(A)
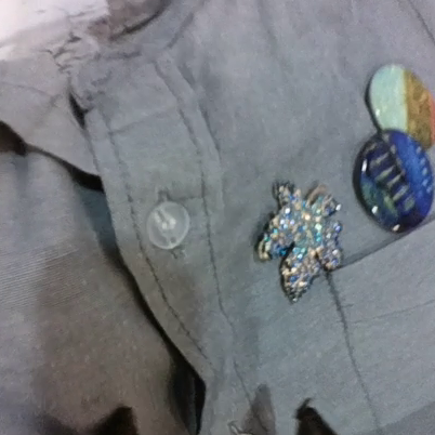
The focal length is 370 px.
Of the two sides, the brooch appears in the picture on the right.
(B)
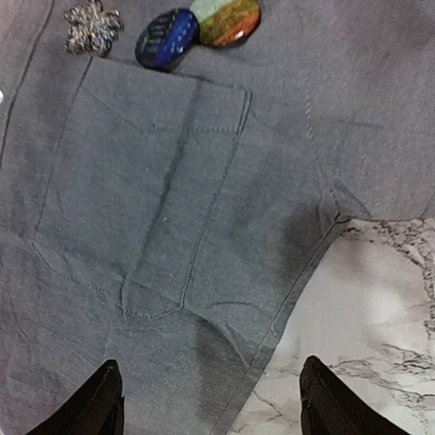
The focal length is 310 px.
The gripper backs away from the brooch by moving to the right.
